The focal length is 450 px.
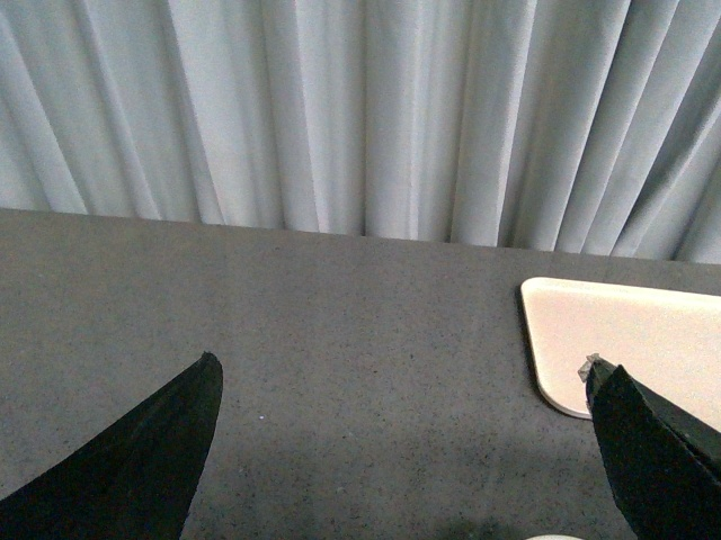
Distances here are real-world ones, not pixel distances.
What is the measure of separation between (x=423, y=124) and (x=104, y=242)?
0.510 m

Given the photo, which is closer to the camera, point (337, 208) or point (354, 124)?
point (354, 124)

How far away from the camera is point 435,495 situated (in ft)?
1.087

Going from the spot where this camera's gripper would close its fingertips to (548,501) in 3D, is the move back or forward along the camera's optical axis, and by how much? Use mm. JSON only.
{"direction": "forward", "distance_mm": 227}

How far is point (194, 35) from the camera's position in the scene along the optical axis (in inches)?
22.02

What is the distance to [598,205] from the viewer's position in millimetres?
621

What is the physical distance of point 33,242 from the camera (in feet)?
2.249

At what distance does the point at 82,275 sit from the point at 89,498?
2.094ft

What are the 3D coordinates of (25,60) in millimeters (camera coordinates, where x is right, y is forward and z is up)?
(-462, 616, 299)

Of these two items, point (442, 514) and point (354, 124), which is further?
point (354, 124)

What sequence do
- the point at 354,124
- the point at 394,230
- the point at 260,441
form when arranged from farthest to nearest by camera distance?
the point at 394,230
the point at 354,124
the point at 260,441

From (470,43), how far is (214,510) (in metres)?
0.559

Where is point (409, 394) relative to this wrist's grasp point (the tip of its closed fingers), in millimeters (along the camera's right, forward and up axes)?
(37, 316, -88)

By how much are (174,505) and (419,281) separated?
1.719 ft

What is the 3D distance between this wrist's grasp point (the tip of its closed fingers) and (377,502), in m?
0.267

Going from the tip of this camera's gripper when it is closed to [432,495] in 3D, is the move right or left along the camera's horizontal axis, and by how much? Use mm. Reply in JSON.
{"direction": "right", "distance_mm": 45}

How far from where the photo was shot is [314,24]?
552mm

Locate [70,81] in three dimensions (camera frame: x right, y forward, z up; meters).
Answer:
(-0.411, 0.633, 0.278)

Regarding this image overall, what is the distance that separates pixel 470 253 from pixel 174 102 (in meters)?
0.477

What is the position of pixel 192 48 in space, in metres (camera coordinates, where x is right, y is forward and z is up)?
(-0.213, 0.565, 0.289)

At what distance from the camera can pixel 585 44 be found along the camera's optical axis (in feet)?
1.631

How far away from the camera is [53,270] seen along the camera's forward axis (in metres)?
0.610

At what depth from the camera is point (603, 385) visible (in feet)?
0.302

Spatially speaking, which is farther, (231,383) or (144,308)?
(144,308)

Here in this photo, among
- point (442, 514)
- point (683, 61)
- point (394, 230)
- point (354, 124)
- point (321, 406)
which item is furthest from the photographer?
point (394, 230)

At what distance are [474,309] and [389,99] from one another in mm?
290

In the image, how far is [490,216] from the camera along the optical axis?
650mm
